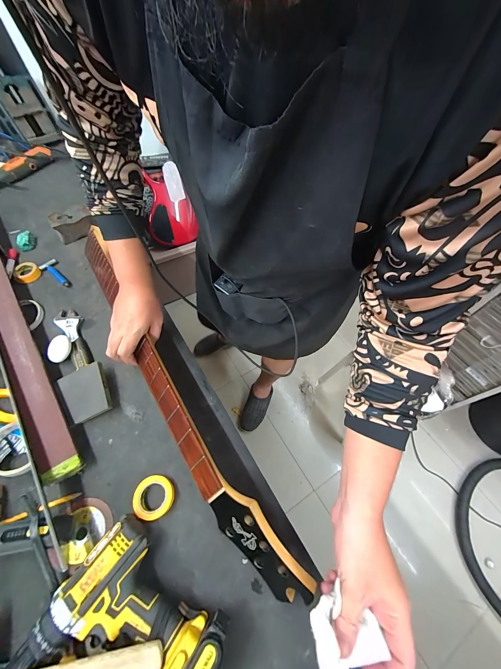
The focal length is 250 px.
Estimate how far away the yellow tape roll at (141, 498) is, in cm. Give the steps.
Edge pixels: (153, 474), (153, 521)
Real span ≈ 7.5 cm
Span in pixels = 521 - 474 = 47 px
Depth = focal length * real span / span in pixels = 250 * 7.5 / 47 = 39.9 cm
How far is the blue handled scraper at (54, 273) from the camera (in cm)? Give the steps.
Edge pixels: (50, 259), (69, 287)
Real span ≈ 8.5 cm
Span in pixels = sqrt((69 - 50)^2 + (287 - 259)^2) = 34 px
Depth = focal length * real span / span in pixels = 250 * 8.5 / 34 = 62.5 cm
